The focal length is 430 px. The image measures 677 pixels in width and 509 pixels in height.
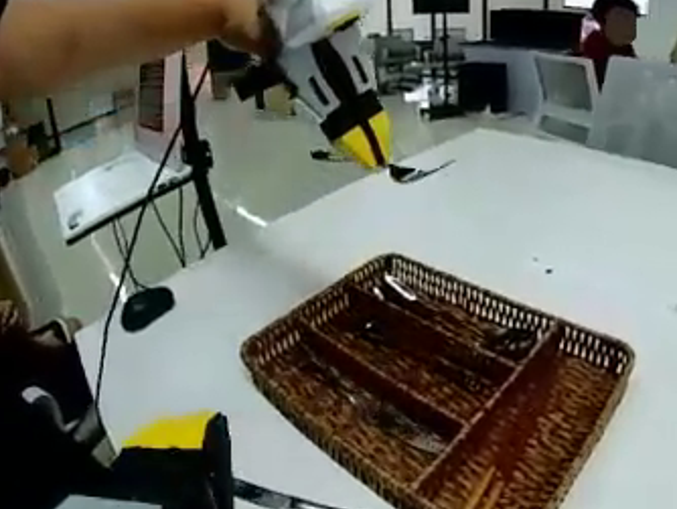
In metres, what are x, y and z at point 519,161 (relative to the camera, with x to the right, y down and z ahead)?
(0.430, -0.227, 0.948)

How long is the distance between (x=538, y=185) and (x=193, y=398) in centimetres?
74.9

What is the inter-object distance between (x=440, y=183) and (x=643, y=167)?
0.51m

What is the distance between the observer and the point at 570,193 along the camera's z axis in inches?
29.92

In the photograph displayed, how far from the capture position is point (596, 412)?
1.121ft

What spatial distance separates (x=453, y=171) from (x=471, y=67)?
4031 millimetres

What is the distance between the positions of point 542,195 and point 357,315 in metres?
0.47

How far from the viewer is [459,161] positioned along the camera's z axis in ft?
3.24

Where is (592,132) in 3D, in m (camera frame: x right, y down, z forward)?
(0.732, -0.363, 1.061)

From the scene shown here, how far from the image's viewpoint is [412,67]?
558.5cm

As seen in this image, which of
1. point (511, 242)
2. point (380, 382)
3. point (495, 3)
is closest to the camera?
point (380, 382)

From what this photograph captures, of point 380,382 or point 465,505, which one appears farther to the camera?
point 380,382

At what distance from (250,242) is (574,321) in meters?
0.57

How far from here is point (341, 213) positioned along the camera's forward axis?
82.9 cm

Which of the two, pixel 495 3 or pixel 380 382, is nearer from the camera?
pixel 380 382

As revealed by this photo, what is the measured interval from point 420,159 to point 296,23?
0.81 m

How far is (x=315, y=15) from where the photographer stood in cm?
25.8

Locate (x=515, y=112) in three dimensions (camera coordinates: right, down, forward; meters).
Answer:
(1.882, -1.569, 4.208)

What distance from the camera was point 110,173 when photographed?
83.8cm

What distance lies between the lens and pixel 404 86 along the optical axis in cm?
563.4

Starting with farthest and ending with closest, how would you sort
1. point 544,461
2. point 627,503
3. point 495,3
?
point 495,3 > point 544,461 > point 627,503

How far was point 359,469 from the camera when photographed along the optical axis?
0.34 m

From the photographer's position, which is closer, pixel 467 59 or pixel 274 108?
pixel 467 59
